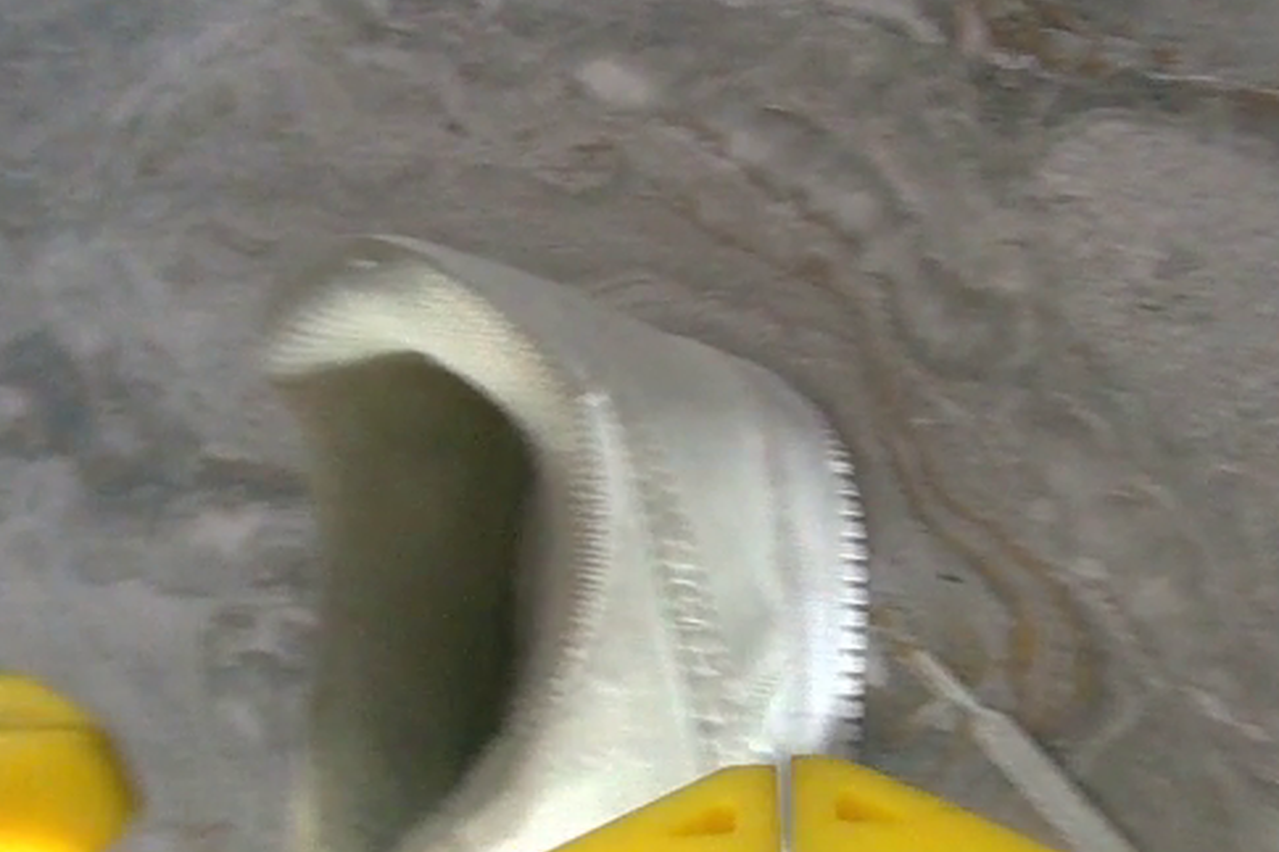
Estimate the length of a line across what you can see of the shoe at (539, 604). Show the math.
Real span ~ 10.8 cm
Opposite edges: (321, 618), (863, 584)
Span in pixels = sqrt((863 - 321)**2 + (618 - 584)**2) = 543 px
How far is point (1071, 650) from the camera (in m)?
0.205
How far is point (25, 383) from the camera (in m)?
0.426
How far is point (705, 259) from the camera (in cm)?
27.2
